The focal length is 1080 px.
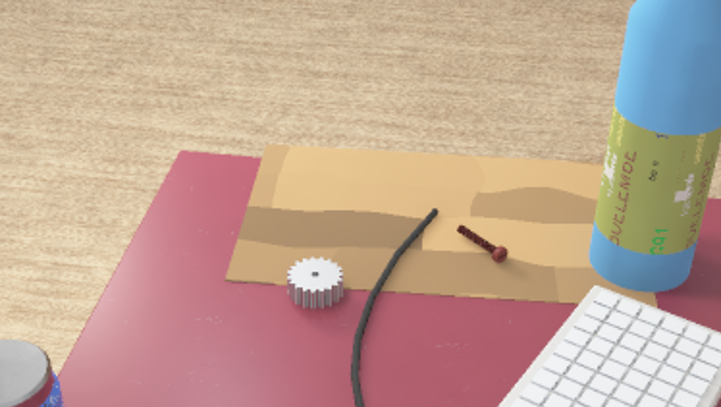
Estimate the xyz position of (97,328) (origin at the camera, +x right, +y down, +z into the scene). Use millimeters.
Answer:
(-213, 102, 875)

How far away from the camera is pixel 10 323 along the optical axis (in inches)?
80.91

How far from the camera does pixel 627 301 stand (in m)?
0.884

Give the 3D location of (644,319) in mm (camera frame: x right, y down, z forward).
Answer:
(228, 93, 866)

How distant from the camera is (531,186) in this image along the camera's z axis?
105.6 centimetres

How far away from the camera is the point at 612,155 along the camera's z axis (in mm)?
884

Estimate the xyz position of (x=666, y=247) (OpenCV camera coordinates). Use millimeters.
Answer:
(253, 37, 896)

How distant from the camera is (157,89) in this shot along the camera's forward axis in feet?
9.279

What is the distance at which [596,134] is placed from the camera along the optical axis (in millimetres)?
2670

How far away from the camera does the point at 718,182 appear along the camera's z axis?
8.190 feet

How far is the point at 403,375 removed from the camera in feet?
2.739

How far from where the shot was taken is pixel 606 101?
110.58 inches
